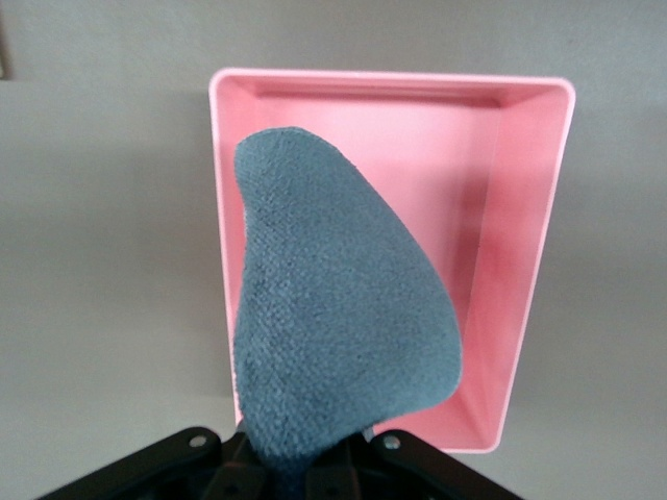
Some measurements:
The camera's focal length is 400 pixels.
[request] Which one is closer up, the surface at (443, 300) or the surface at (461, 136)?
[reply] The surface at (443, 300)
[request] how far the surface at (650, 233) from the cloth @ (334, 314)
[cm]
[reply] 42.1 centimeters
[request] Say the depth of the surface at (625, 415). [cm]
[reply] 47.2 centimeters
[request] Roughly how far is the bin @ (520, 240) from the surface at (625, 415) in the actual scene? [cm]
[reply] 31.3 centimeters
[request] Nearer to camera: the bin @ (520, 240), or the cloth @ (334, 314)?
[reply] The cloth
